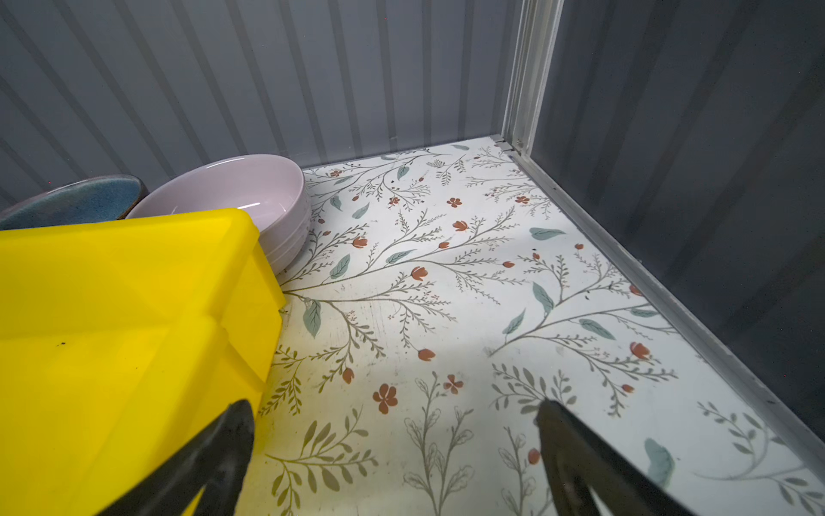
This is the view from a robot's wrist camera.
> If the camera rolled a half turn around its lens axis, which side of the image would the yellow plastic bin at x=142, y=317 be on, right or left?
right
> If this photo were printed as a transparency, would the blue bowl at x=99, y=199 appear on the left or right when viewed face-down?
right
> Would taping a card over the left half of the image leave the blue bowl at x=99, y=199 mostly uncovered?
no
